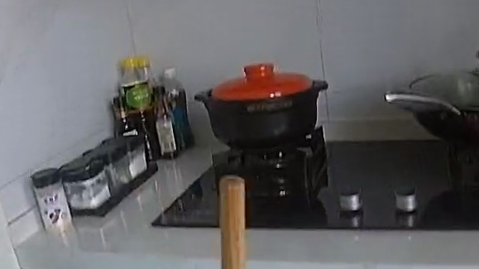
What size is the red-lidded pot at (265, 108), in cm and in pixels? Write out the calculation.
Physical size ≈ 20.6 cm
Edge pixels: (204, 105), (317, 105)
Apparent size = 317 - 204 = 113 px
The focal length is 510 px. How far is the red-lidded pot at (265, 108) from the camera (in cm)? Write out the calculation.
Depth = focal length × physical size / apparent size = 510 × 20.6 / 113 = 93.0 cm
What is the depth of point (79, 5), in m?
1.042
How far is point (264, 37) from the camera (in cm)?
115.9
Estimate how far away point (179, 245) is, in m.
0.790
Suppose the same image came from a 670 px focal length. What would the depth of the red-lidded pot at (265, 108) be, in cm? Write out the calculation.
Depth = focal length × physical size / apparent size = 670 × 20.6 / 113 = 122.1 cm
